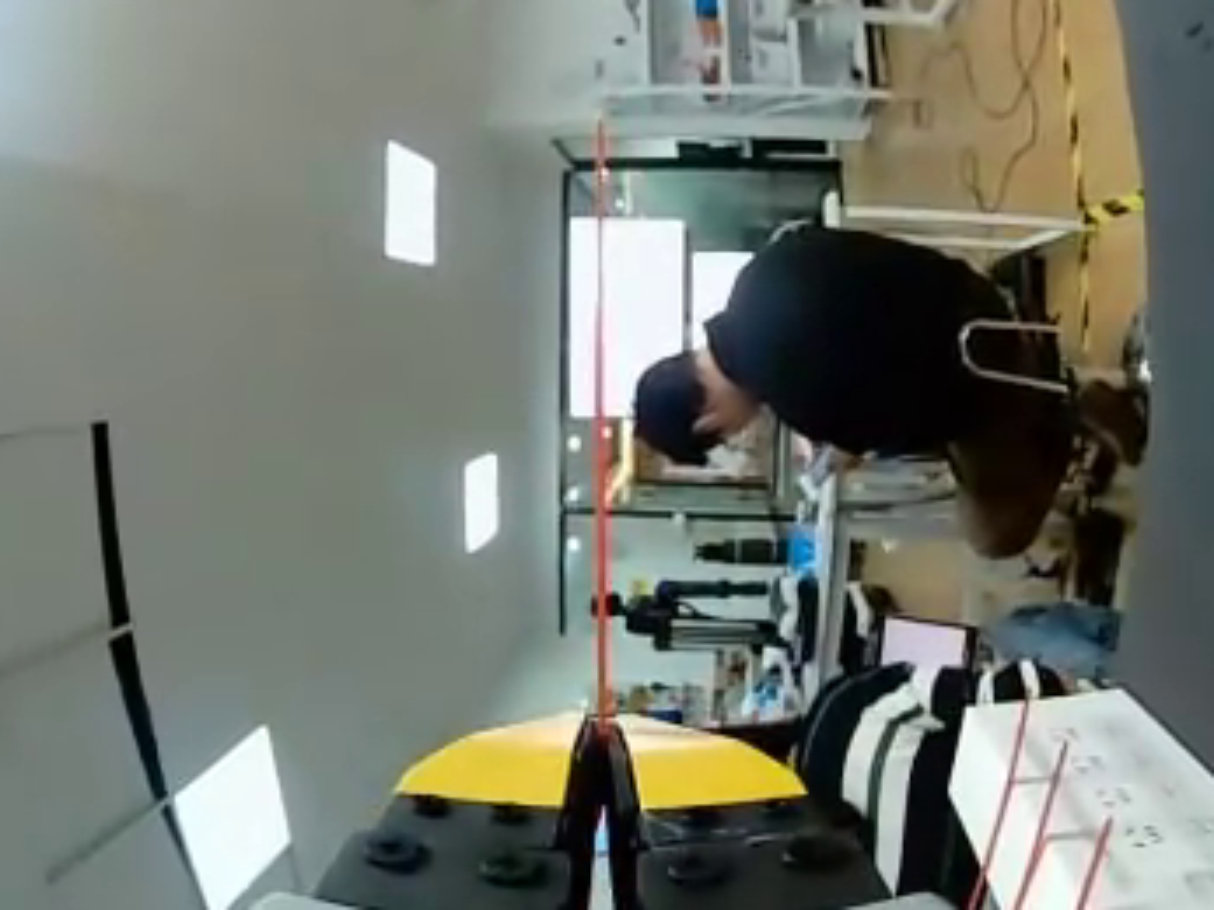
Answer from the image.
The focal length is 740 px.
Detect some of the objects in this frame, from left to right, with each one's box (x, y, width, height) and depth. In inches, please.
1. white table: [812, 476, 38, 210]; 71.2 in
2. computer monitor: [878, 616, 98, 52]; 48.8 in
3. black office chair: [955, 252, 193, 270]; 47.7 in

